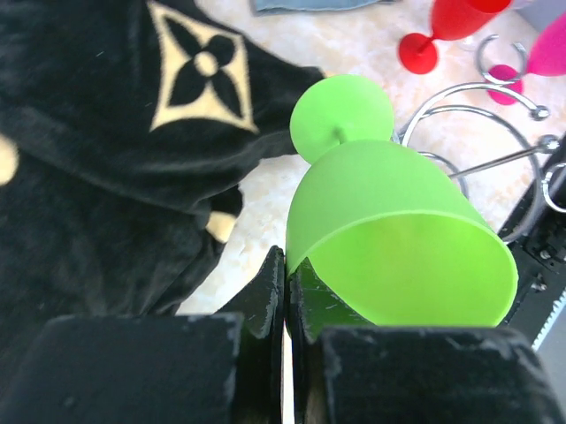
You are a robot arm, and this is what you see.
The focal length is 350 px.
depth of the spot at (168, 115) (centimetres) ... 31.9
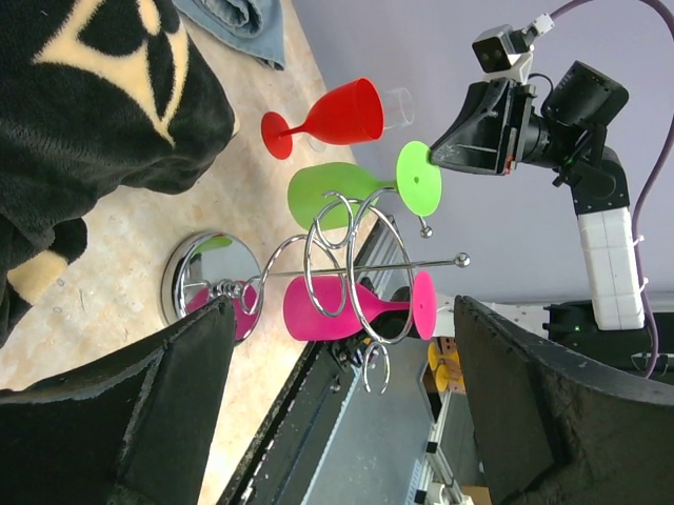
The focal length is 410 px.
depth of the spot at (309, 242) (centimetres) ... 37.9
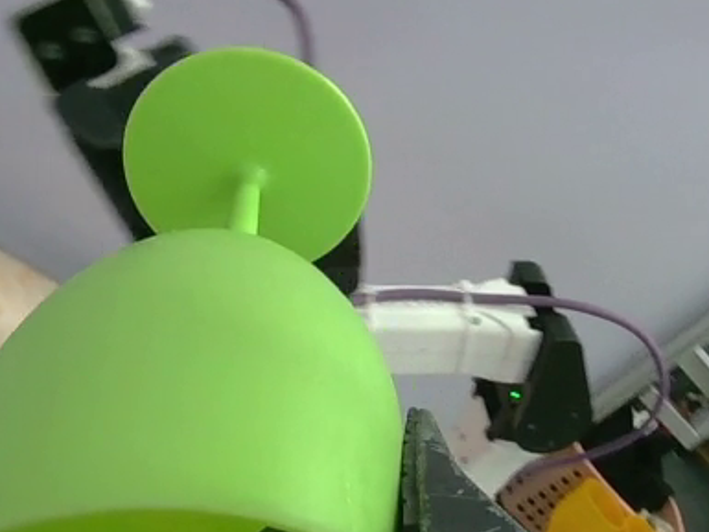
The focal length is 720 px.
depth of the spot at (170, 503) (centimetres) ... 7.6
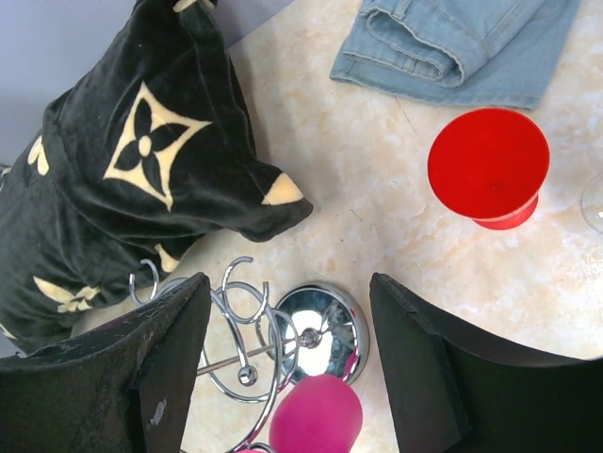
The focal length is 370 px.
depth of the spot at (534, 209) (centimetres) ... 39.2
